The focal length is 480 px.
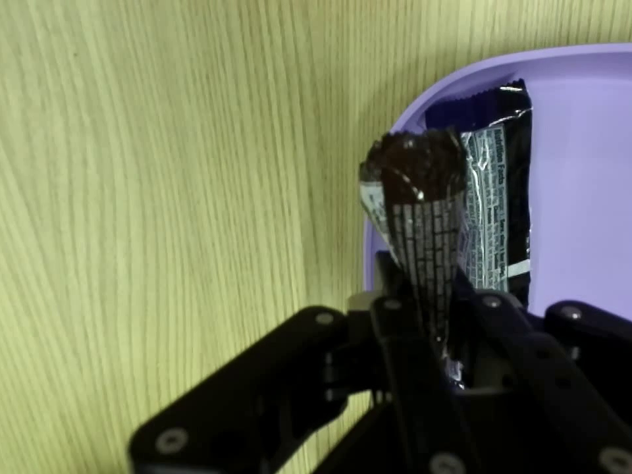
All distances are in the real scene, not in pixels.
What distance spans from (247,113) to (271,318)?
11.0 centimetres

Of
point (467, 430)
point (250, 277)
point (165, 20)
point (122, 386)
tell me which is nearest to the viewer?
point (467, 430)

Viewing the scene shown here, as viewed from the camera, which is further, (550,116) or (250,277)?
(250,277)

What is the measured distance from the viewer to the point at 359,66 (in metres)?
0.21

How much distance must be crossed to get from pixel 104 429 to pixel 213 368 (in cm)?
8.2

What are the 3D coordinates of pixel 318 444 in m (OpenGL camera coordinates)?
(0.001, -0.051, -0.118)

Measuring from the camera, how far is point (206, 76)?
218 millimetres

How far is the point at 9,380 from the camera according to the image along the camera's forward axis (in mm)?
280

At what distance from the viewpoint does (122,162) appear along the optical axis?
233 millimetres

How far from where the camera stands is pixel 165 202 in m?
0.24

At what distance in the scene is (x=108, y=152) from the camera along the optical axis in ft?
0.76

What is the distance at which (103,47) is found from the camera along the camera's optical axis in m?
0.21

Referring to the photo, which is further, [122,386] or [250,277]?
[122,386]

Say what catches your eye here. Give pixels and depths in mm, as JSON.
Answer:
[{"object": "purple tray", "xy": [619, 197], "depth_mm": 235}, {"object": "brown-wrapped bar", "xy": [421, 177], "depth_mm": 125}, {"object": "dark-wrapped bar", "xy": [487, 191], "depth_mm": 215}]

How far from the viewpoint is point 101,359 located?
0.900ft

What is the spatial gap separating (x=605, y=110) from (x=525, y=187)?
2.04 inches

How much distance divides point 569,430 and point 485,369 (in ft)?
0.11

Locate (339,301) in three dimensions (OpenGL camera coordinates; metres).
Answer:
(0.013, -0.035, -0.259)
